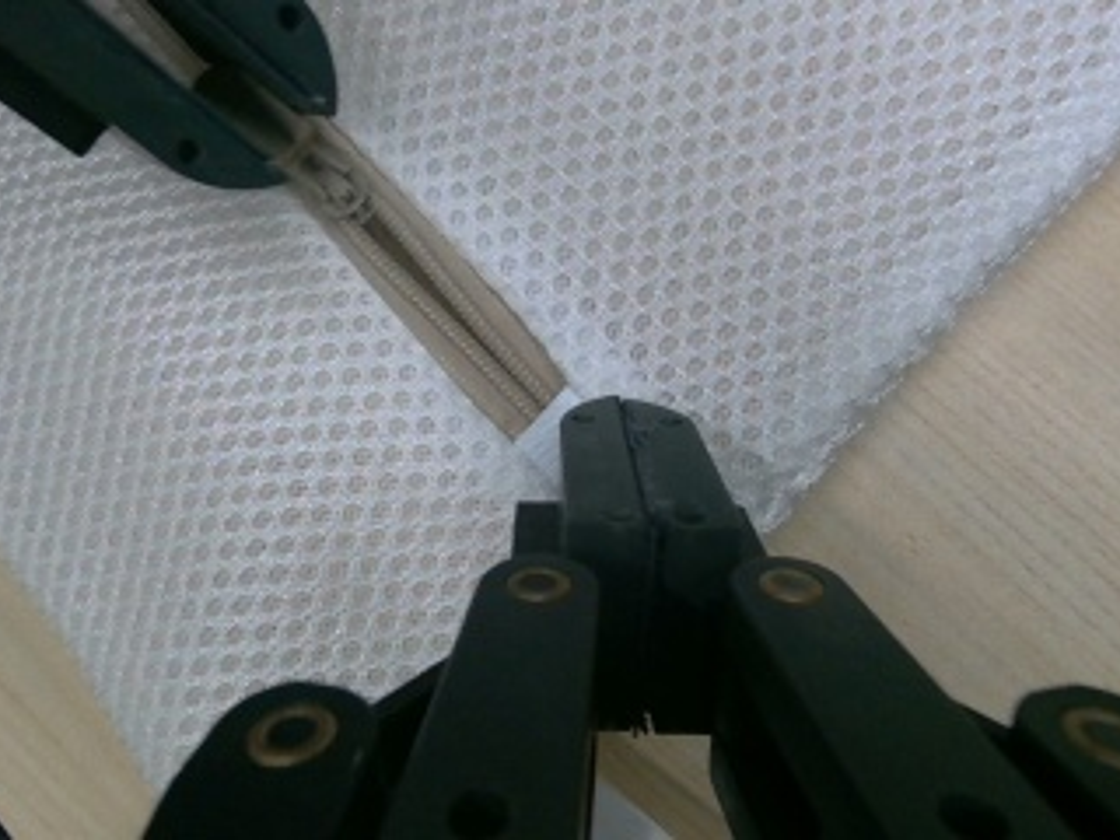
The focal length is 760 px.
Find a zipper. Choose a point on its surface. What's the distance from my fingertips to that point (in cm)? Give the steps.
Where the fingertips would meet: pixel (615, 463), depth ≈ 11.2 cm
Zipper: pixel (428, 285), depth ≈ 11.5 cm
Forward = object depth - fingertip depth = 11.5 - 11.2 = 0.3 cm
Right of the fingertips ≈ -2.8 cm
Down from the fingertips ≈ -2.7 cm
Total distance = sqrt(forward^2 + right^2 + down^2) = sqrt(0.3^2 + (-2.8)^2 + (-2.7)^2) = 3.9 cm
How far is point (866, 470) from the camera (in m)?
0.107
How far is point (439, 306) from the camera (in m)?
0.115
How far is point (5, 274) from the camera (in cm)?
12.7
